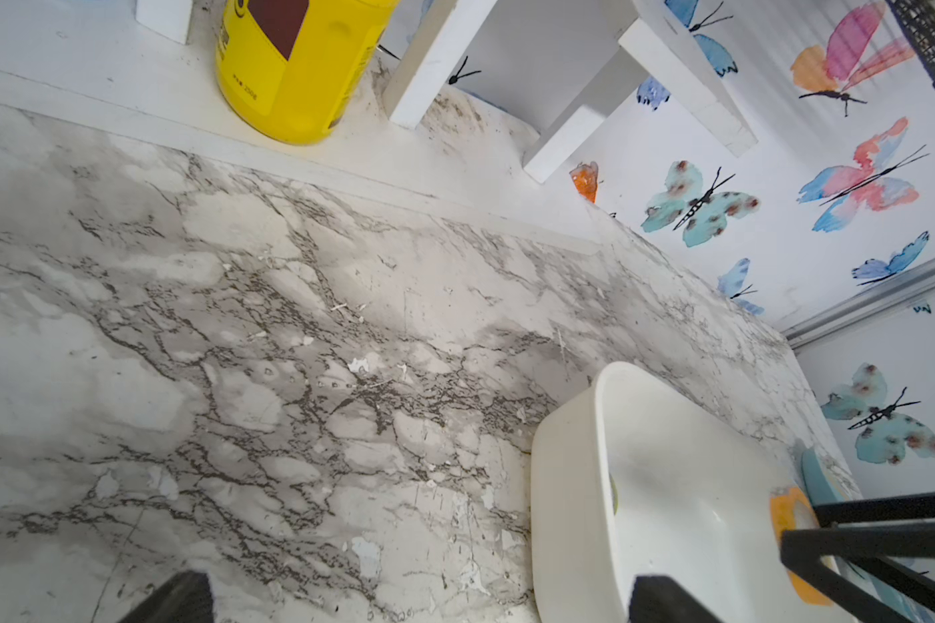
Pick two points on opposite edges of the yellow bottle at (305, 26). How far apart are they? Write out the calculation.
Actual size: about 7.3 cm
Endpoints: (225, 8), (377, 43)
Size in pixels = sqrt((377 - 225)^2 + (43 - 8)^2) = 156 px
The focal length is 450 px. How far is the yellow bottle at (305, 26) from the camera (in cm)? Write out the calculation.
Distance = focal length * actual size / size in pixels = 450 * 7.3 / 156 = 21.1 cm
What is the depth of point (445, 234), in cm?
33.6
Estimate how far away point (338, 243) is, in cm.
27.2
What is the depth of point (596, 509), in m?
0.207
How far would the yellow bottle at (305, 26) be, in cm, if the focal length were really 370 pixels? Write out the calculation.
Distance = focal length * actual size / size in pixels = 370 * 7.3 / 156 = 17.3 cm
